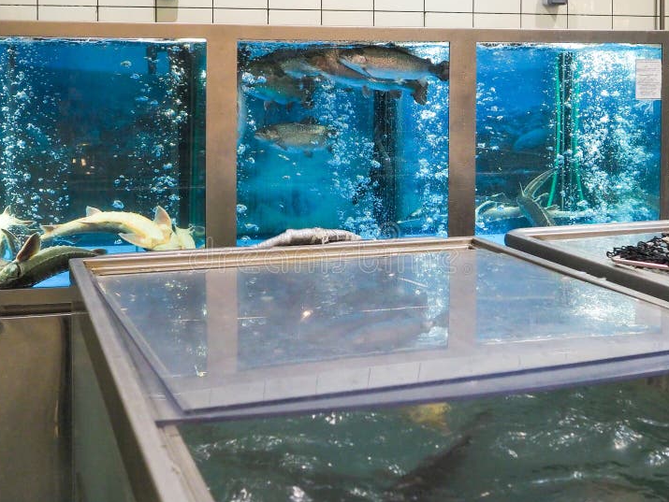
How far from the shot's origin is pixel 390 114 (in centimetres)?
242

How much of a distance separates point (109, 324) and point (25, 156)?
1334 mm

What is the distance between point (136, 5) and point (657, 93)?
2.28m

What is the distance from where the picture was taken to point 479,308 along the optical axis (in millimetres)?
1159

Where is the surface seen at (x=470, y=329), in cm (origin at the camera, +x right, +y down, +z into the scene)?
(18, 10, 103)

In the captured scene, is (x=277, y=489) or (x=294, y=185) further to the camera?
(x=294, y=185)

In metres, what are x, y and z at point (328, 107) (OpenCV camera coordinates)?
(-0.02, -0.44, 2.38)

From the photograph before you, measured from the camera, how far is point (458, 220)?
2492 millimetres

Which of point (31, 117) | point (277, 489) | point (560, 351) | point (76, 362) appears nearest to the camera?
point (277, 489)

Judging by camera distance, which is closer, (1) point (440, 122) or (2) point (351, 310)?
(2) point (351, 310)

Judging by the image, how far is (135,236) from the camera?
90.5 inches

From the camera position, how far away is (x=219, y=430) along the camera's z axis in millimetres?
718

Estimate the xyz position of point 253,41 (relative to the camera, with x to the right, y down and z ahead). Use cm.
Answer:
(-24, -62, 228)

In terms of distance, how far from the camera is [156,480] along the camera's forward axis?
1.92 ft

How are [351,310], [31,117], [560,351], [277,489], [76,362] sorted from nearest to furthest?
[277,489] < [560,351] < [351,310] < [76,362] < [31,117]

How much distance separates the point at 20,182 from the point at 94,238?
0.26 meters

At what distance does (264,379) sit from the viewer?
82cm

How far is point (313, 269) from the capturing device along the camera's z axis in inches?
59.1

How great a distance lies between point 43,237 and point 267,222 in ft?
2.13

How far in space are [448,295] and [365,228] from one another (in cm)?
123

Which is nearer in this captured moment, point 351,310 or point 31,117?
point 351,310

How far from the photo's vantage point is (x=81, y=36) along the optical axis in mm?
2169

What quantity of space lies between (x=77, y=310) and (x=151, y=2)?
2618 mm
